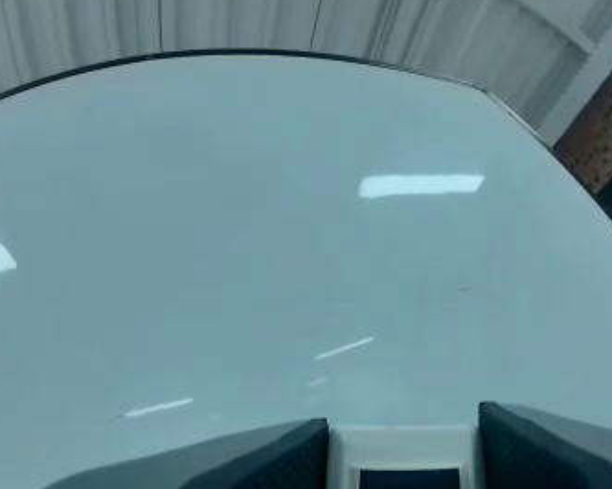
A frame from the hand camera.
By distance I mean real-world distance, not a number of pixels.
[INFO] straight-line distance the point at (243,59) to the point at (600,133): 2434 millimetres.
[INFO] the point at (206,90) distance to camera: 237 millimetres.
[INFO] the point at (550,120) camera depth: 1663 millimetres.
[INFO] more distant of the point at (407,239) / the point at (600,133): The point at (600,133).
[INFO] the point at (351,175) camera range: 184 millimetres.
